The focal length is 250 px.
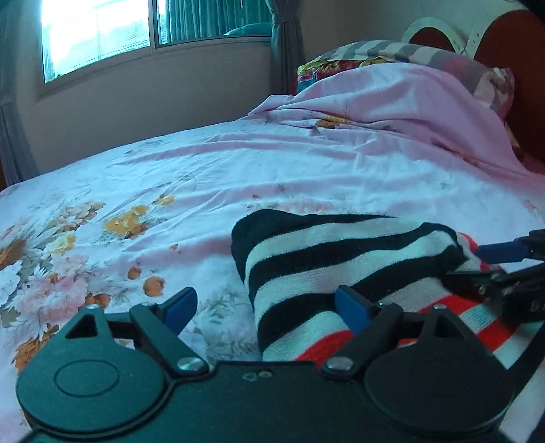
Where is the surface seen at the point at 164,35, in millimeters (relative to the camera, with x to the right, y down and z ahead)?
(-645, -1251, 1151)

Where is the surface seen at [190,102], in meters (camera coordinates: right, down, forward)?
(-0.442, -0.770, 1.309)

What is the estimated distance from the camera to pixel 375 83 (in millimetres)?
463

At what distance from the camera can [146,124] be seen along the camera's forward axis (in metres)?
1.276

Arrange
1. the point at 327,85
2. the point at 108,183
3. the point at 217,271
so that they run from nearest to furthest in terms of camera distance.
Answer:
the point at 217,271, the point at 108,183, the point at 327,85

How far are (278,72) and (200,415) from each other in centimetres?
161.8

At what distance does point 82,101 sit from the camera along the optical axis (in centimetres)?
105.8

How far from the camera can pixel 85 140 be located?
3.834 ft

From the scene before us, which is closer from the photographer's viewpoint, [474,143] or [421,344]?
[421,344]

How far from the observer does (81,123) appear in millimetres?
1114

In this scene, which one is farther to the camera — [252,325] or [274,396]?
[252,325]

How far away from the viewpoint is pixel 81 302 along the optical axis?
18.4 centimetres

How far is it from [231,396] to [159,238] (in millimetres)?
235

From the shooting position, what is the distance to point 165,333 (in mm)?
75

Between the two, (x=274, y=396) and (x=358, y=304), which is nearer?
(x=274, y=396)

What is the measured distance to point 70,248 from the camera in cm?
25.2

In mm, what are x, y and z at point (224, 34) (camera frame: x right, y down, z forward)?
(-276, -1318, 1294)

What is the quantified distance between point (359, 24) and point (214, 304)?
5.671 feet

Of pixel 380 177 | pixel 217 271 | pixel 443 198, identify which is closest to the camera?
pixel 217 271

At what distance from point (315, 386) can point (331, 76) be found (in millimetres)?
750

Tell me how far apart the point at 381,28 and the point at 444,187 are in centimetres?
129.5

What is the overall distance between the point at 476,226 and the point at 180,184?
1.374 ft

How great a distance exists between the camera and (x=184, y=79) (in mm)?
1232
